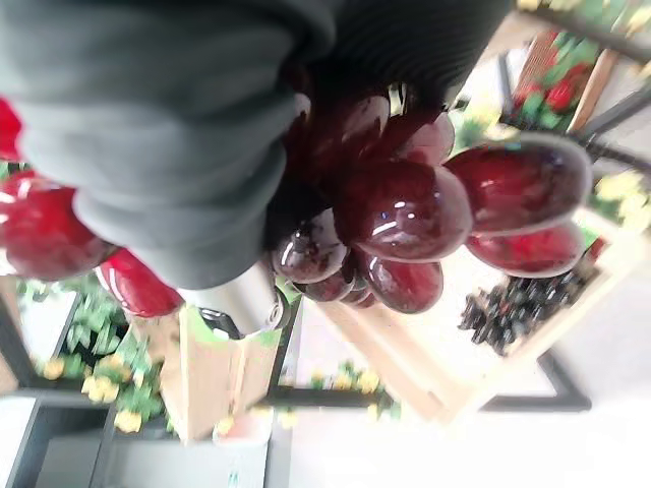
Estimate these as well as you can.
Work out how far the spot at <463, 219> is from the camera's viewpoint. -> 7 cm
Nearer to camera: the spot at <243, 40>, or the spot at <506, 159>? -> the spot at <243, 40>
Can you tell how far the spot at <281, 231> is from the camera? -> 7 cm
